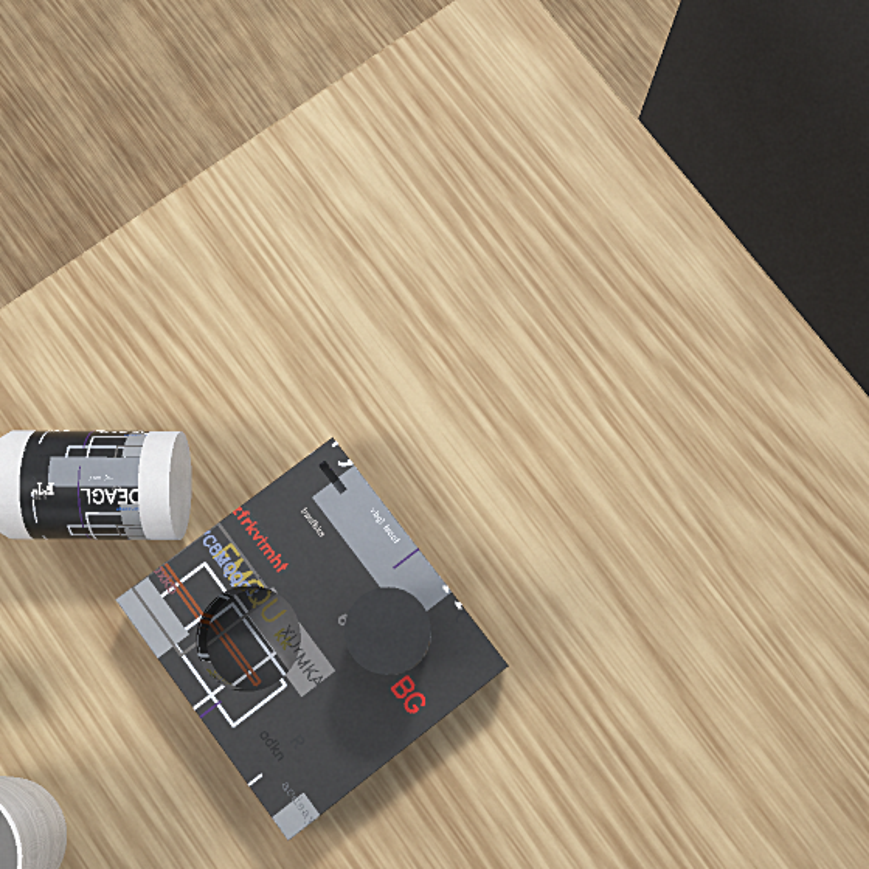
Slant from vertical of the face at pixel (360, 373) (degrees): 90°
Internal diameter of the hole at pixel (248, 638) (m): 0.052m
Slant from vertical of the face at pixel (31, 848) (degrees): 1°
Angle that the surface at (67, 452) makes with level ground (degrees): 28°
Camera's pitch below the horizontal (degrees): 79°
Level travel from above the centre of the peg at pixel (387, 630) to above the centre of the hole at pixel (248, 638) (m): 0.070m
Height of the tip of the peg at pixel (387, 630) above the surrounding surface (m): 0.045m
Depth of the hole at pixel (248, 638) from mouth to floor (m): 0.028m
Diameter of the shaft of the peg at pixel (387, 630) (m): 0.040m
